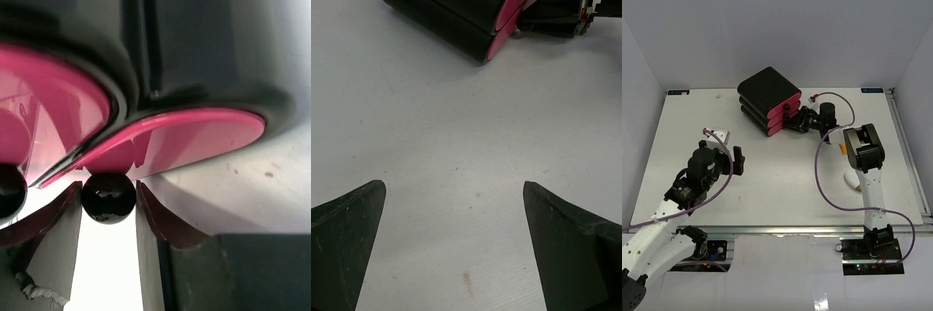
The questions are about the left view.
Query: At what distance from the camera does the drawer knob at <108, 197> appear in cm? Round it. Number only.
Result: 13
